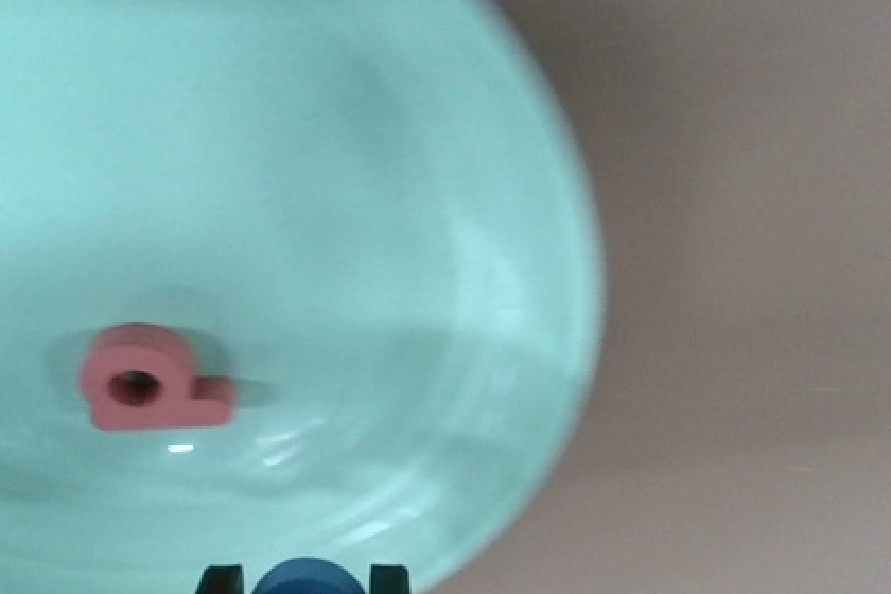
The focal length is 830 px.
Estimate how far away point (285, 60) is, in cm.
14.5
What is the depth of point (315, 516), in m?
0.205
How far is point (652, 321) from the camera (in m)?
0.191
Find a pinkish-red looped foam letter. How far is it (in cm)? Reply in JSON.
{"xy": [138, 376], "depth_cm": 18.5}
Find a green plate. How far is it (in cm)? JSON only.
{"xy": [43, 64], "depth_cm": 14.5}
